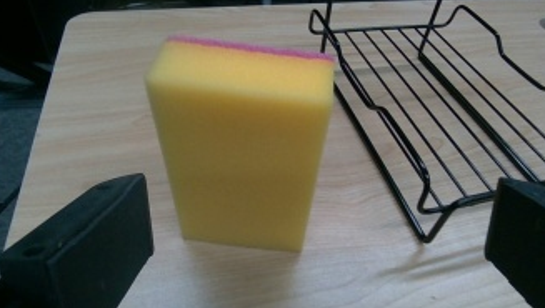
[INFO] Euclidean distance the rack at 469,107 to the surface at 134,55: 300mm
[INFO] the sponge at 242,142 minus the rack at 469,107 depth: -162mm
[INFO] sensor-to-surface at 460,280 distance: 201mm
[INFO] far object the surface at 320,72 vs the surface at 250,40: The surface at 250,40
